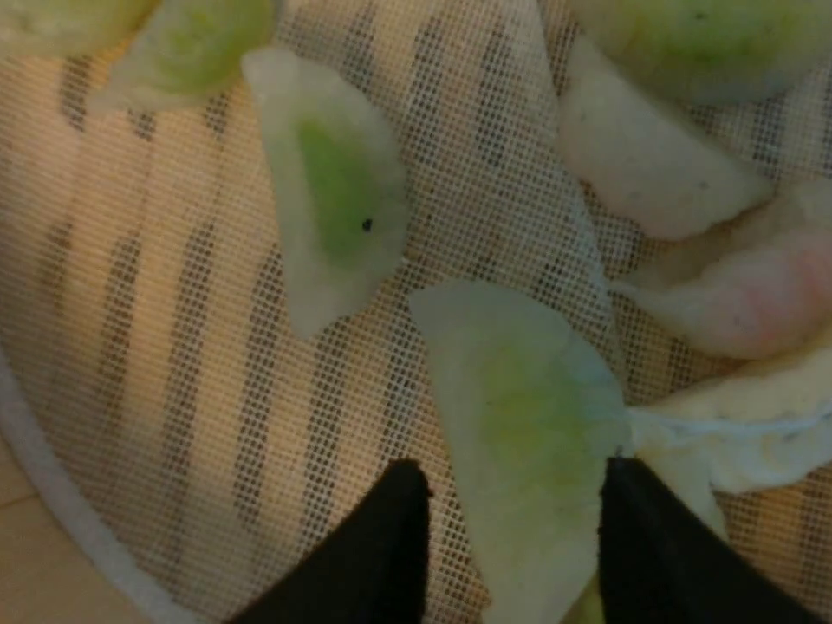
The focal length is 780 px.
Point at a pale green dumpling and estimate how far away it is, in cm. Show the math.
Location: (337, 170)
Endpoints: (313, 61), (359, 310)
Span in the image = √((359 - 313)² + (310 - 61)²) = 253 px
Real span ≈ 4.5 cm
Depth = focal length × real span / span in the image = 780 × 4.5 / 253 = 13.9 cm
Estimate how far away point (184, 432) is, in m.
0.143
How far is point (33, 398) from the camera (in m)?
0.138
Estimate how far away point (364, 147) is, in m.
0.138
